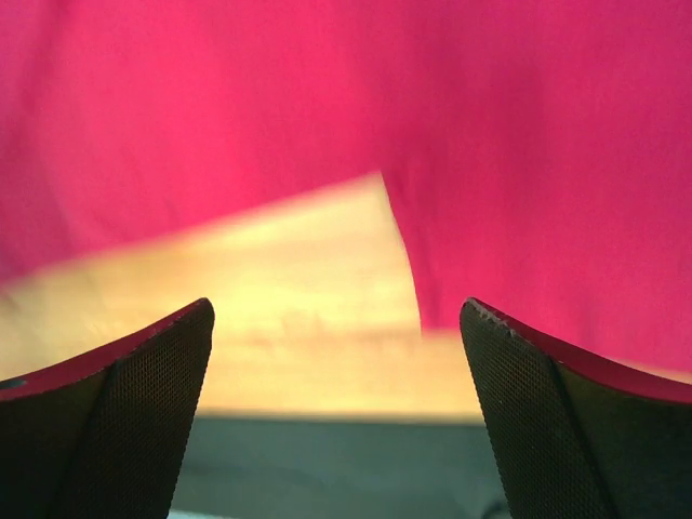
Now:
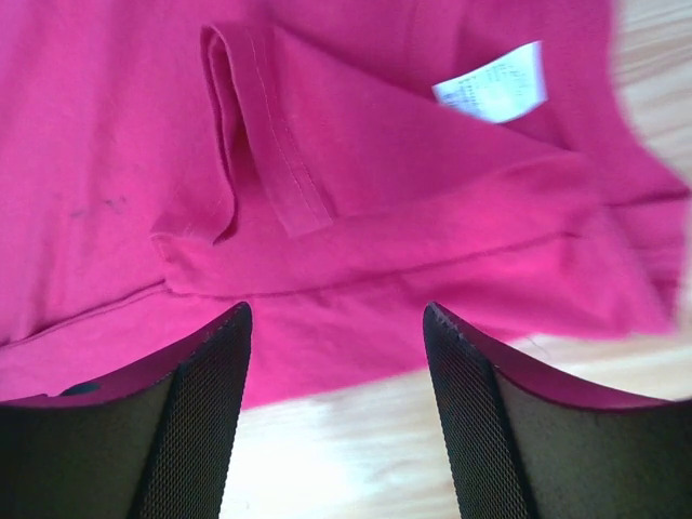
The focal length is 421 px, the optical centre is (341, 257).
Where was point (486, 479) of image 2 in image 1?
on the gripper
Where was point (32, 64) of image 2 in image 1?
out of view
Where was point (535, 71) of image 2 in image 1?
out of view
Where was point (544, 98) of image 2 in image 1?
out of view
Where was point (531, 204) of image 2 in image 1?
out of view
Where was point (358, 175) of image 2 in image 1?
out of view
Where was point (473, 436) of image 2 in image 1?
on the gripper
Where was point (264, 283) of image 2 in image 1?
out of view
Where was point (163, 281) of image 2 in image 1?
out of view
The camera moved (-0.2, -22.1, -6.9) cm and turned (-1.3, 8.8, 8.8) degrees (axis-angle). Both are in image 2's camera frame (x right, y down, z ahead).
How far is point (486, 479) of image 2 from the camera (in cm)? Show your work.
Same point in image 1: it moves with the camera, so can't triangulate
Depth ≈ 8.8 cm
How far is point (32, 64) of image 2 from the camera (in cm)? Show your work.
Same point in image 1: out of view, so can't triangulate
Depth ≈ 19.5 cm
